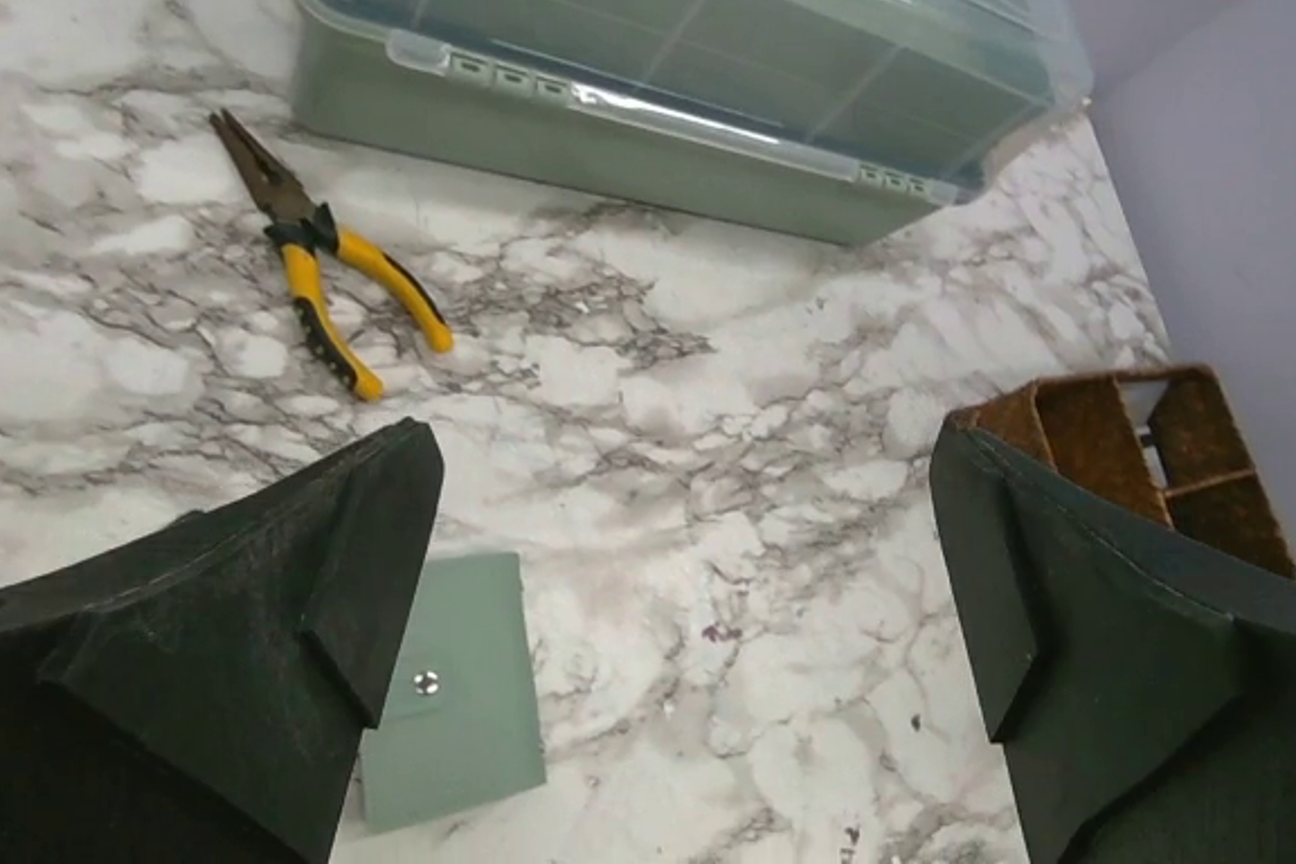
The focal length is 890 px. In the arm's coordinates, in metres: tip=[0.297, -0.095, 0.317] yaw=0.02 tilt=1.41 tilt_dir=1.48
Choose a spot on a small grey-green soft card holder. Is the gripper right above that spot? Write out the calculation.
Small grey-green soft card holder: pixel (453, 745)
Going straight down, the gripper lands at: (321, 668)
Gap right in the picture ≈ 0.058 m
Gap up in the picture ≈ -0.028 m
Picture right, in the arm's axes = (cos(yaw), sin(yaw)) = (cos(0.02), sin(0.02)) = (1.000, 0.020)
Picture up, in the arm's axes = (-sin(yaw), cos(yaw)) = (-0.020, 1.000)
Move = gap right * picture right + gap up * picture up = 0.058 * (1.000, 0.020) + (-0.028) * (-0.020, 1.000) = (0.059, -0.027) m
Goal = tip + move = (0.297, -0.095) + (0.059, -0.027) = (0.356, -0.122) m
Length of the move = sqrt(0.059^2 + (-0.027)^2) = 0.065 m
Lined up (within 0.02 m)? 0.065 >= 0.02, so no
